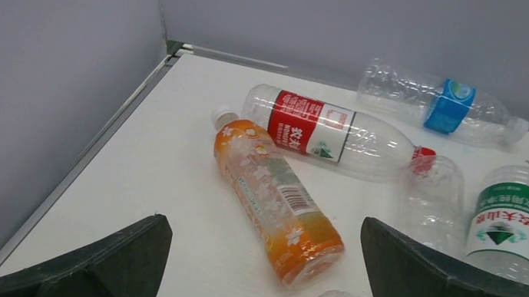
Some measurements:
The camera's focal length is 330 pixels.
**Which direction, left or right in the image, do you nudge the white cap at 517,127 to move it nearer the bottle at 298,233? Answer in JSON.**
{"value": "left"}

**Should a rope on the white cap at 517,127 be pulled leftwards to centre it in the frame? Answer in JSON.**
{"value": "yes"}

